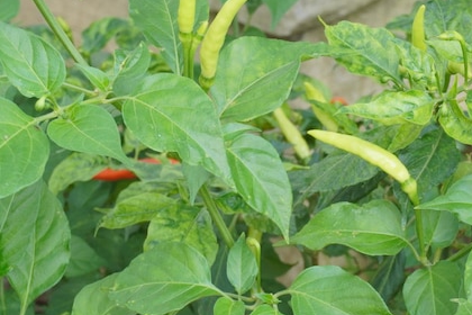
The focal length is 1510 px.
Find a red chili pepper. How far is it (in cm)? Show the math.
Location: (125, 172)
Edges: (93, 179), (175, 160)
Size in the image = sqrt((175 - 93)^2 + (179 - 160)^2) = 84 px
Physical size ≈ 4.4 cm
Distance from the camera = focal length * physical size / size in the image = 1510 * 4.4 / 84 = 79.1 cm
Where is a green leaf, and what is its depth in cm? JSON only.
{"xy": [161, 7], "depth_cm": 59.9}
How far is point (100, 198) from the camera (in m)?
0.849
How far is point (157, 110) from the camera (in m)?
0.530
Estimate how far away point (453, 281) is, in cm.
57.6
